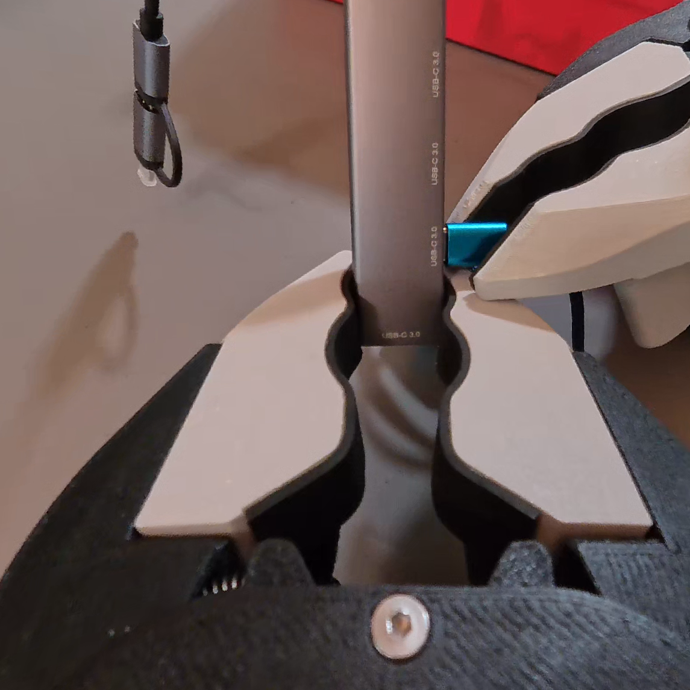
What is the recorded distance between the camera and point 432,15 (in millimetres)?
92

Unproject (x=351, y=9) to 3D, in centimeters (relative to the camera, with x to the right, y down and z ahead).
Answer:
(0.2, -6.8, 9.3)

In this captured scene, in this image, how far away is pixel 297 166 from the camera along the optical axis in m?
0.23

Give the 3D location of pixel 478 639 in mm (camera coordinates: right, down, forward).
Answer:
(14, 29, 51)

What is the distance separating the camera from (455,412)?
3.11 inches

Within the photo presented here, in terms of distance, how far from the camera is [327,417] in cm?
8.2

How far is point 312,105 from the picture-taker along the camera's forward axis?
247 millimetres

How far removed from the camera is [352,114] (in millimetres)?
100

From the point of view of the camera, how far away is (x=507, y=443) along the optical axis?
0.07 metres

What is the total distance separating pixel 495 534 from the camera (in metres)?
0.07

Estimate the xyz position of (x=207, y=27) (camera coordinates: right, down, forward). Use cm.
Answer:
(-7.5, -18.1, 27.1)

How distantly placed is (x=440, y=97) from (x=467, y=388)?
6.2 cm

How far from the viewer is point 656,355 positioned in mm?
188
